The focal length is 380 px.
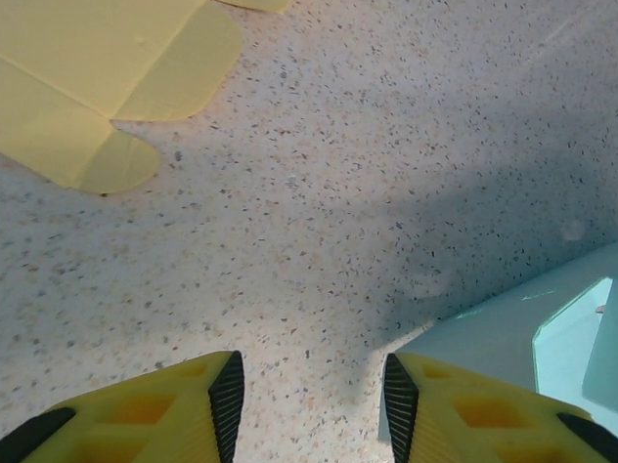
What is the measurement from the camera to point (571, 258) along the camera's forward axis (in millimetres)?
289

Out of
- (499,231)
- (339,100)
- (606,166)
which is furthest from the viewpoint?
(606,166)

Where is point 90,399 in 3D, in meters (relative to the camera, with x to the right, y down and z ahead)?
(-0.038, 0.029, 0.066)

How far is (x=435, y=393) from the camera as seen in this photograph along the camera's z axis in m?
0.068

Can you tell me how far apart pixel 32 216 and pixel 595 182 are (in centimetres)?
40.0

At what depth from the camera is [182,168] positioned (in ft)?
0.657

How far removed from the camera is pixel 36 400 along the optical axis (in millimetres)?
156

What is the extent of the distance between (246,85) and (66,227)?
0.124m

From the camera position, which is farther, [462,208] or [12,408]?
[462,208]

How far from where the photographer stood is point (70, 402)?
0.065m

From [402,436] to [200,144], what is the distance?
0.175 metres

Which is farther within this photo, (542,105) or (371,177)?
(542,105)

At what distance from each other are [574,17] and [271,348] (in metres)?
0.424

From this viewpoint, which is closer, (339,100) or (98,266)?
(98,266)

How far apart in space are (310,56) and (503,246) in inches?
7.30

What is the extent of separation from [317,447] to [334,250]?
0.103 m

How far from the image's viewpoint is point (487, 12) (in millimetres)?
322

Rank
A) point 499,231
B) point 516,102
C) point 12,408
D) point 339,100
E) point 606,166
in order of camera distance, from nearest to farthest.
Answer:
point 12,408, point 339,100, point 499,231, point 516,102, point 606,166

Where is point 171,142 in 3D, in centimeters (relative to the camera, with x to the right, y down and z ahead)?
(-7.3, -4.7, 20.1)

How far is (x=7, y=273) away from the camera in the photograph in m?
0.163

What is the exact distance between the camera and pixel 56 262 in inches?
6.70

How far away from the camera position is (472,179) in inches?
10.68

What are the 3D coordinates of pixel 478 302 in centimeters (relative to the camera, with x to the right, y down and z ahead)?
(11.1, 4.7, 24.8)
